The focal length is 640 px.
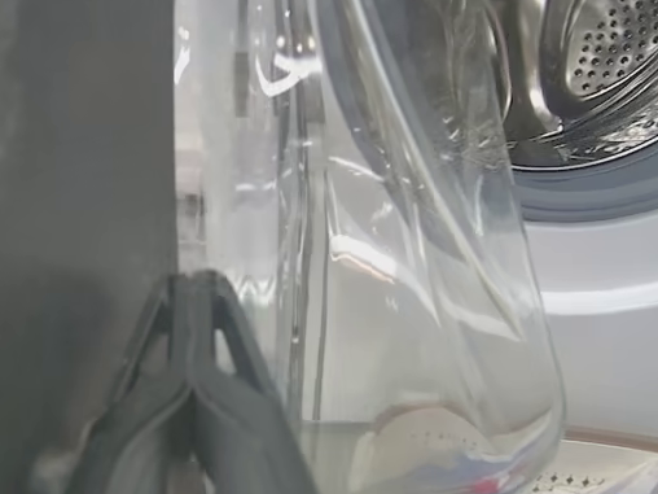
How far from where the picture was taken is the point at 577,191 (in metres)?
0.562

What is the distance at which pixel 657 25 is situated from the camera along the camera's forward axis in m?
0.510

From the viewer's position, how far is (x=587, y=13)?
51.9cm

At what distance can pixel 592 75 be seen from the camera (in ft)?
1.760

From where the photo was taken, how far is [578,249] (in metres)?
0.582

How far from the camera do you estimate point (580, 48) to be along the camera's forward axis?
52.9 cm

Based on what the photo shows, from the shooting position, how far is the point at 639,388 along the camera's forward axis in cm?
63.2

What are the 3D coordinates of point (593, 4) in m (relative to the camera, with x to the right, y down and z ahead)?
(0.197, -0.183, 0.511)

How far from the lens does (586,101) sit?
0.547 metres

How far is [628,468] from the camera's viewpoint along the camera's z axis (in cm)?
58.6
